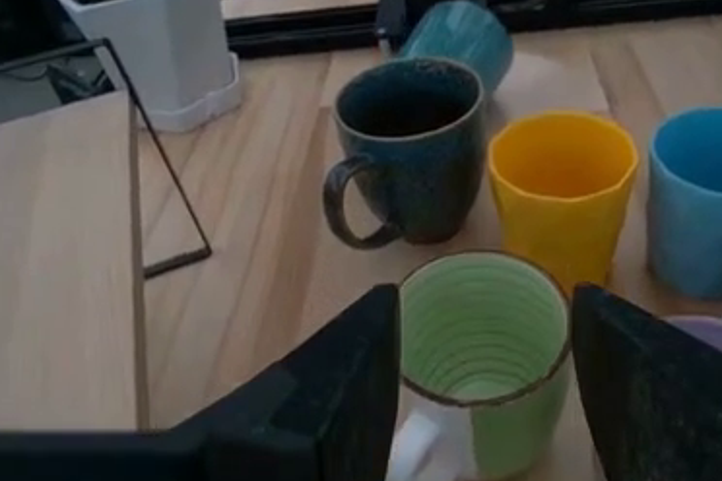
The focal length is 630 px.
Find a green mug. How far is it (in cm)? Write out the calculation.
Position in the image: (484, 309)
Edge pixels: (474, 479), (491, 252)
Size in pixels = sqrt((491 - 474)^2 + (479 - 252)^2) = 228 px
Physical size: about 10.8 cm
Depth = focal length * physical size / size in pixels = 630 * 10.8 / 228 = 29.8 cm
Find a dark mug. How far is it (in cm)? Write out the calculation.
Position in the image: (410, 105)
Edge pixels: (404, 59), (404, 239)
Size in pixels = 239 - 59 = 180 px
Physical size: about 12.7 cm
Depth = focal length * physical size / size in pixels = 630 * 12.7 / 180 = 44.5 cm
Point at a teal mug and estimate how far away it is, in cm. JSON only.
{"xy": [459, 35], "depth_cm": 52.0}
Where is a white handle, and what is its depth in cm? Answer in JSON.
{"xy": [424, 472], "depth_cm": 27.9}
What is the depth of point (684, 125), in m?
0.392
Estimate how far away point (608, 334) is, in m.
0.088
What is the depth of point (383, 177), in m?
0.399
